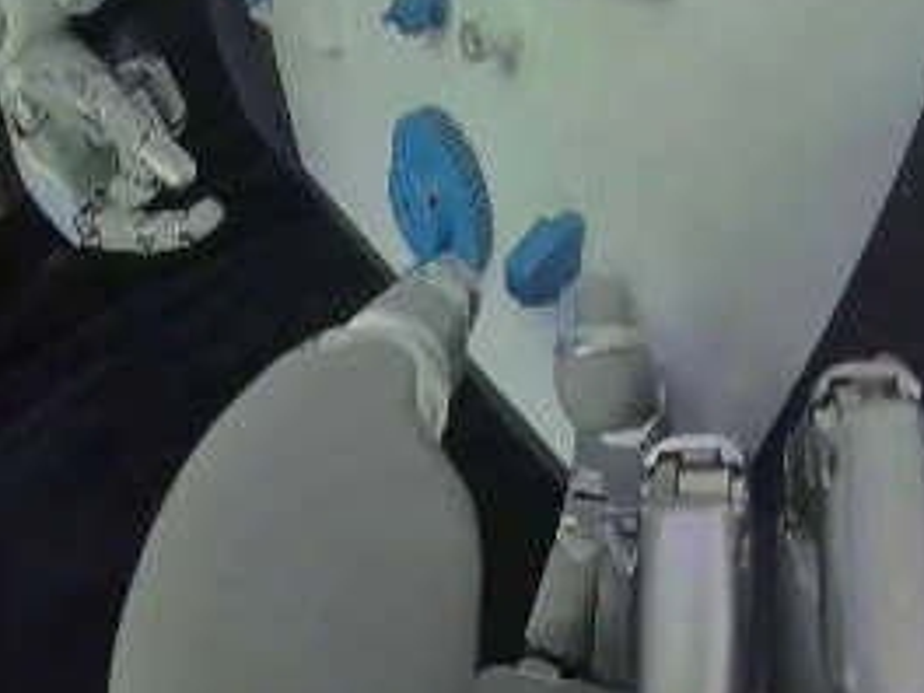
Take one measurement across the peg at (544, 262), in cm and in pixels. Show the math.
Actual size ≈ 3.2 cm
Edge pixels: (512, 295), (582, 226)
Size in the image = sqrt((582 - 512)^2 + (295 - 226)^2) = 98 px
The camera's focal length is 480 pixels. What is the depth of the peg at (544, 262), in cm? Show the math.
Distance from the camera = focal length * actual size / size in the image = 480 * 3.2 / 98 = 15.7 cm
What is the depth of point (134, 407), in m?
0.693
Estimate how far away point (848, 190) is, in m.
0.084
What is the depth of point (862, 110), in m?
0.072
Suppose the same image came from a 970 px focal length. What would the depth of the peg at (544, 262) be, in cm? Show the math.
Distance from the camera = focal length * actual size / size in the image = 970 * 3.2 / 98 = 31.7 cm
